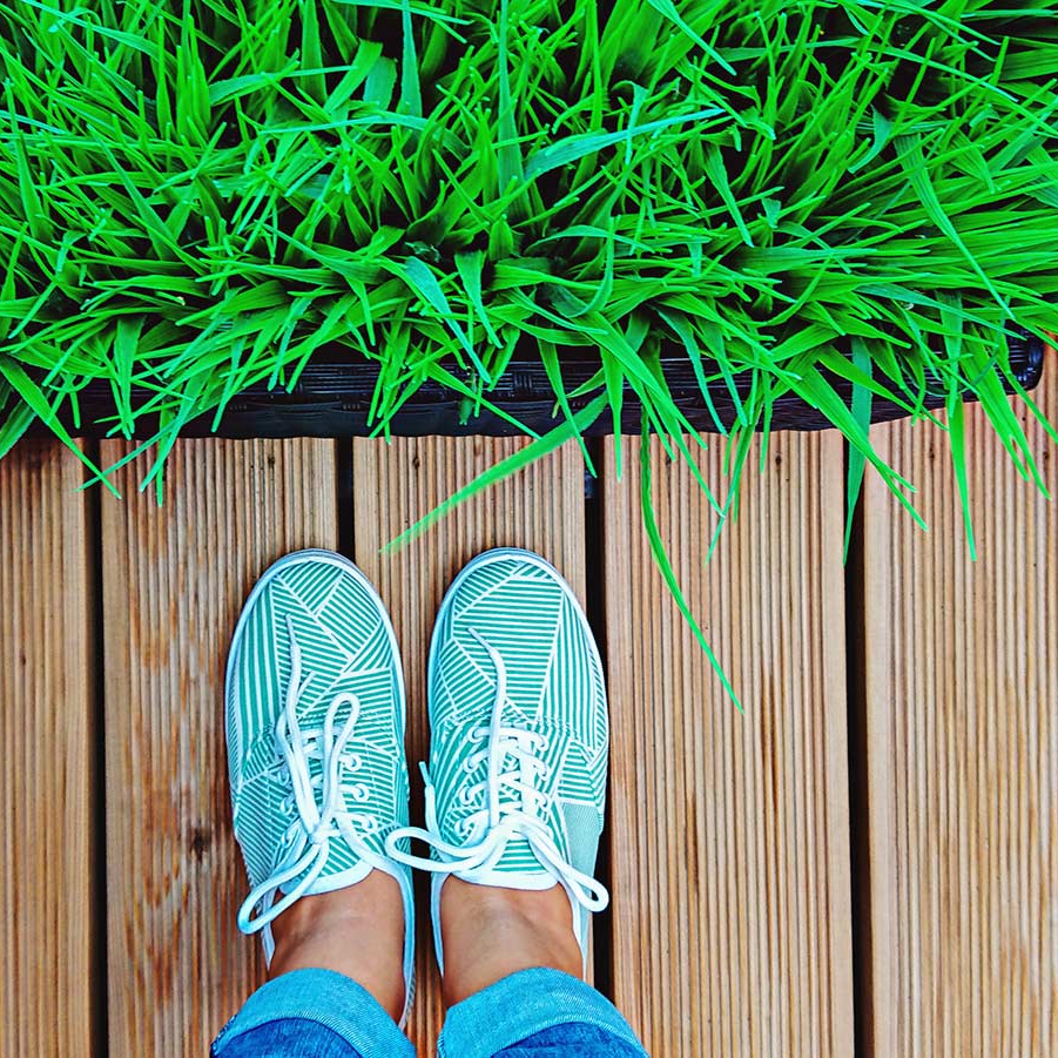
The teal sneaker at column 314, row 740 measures 84 mm across.
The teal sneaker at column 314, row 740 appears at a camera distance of 500 mm.
